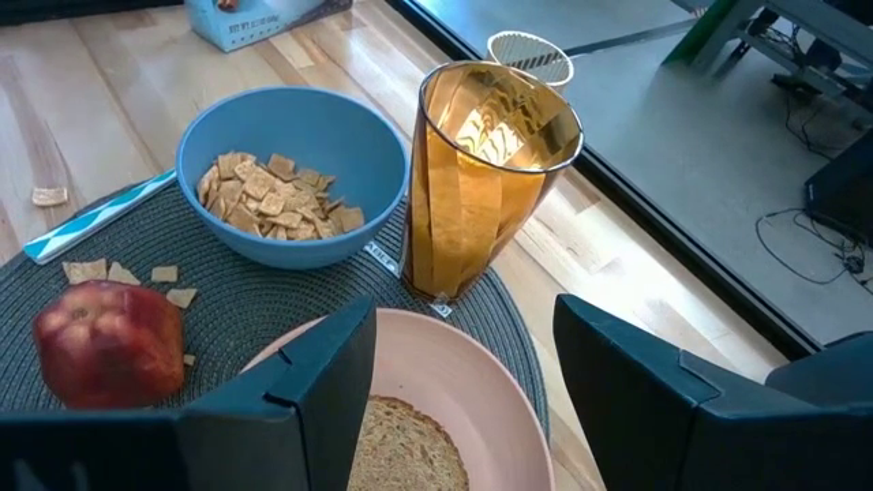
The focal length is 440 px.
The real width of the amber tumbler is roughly 8 cm.
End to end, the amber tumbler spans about 13 cm.
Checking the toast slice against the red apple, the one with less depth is the red apple.
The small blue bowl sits 35 cm from the camera.
